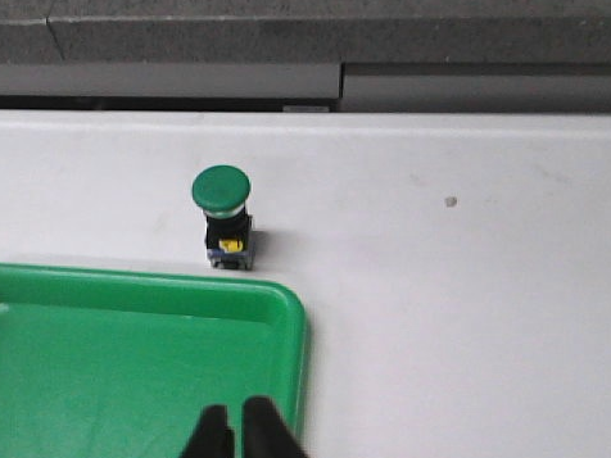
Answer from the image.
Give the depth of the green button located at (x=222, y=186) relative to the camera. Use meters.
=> The depth is 0.403 meters.
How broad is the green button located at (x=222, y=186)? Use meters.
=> It measures about 0.036 meters.
